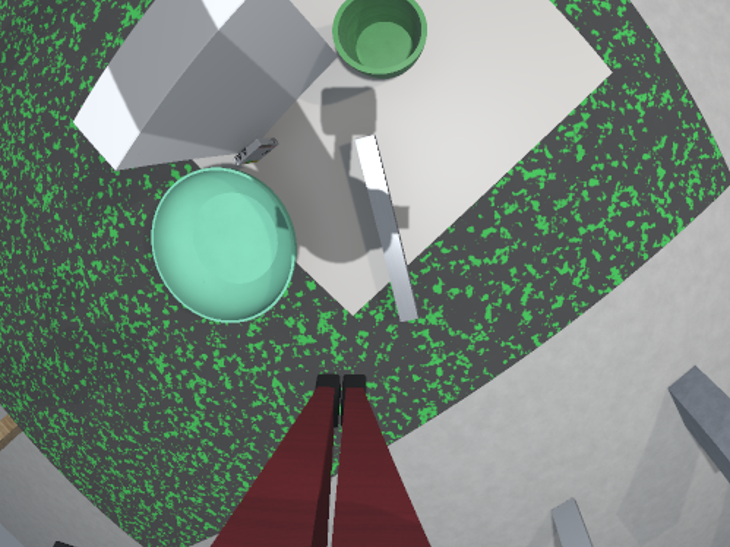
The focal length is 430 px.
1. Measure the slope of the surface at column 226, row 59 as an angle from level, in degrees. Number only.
90
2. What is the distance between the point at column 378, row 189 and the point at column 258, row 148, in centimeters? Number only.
12
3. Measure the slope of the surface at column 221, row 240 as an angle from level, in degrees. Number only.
0
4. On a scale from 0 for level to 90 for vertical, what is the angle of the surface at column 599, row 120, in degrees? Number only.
0
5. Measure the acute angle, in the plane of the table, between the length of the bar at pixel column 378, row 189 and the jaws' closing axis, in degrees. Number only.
75
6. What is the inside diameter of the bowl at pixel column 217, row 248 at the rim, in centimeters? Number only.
16
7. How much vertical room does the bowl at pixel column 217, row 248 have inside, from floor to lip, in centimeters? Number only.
4
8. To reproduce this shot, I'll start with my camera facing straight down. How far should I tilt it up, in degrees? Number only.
18
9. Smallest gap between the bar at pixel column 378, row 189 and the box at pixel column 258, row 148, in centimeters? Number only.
8
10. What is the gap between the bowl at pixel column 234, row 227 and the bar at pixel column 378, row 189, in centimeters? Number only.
8
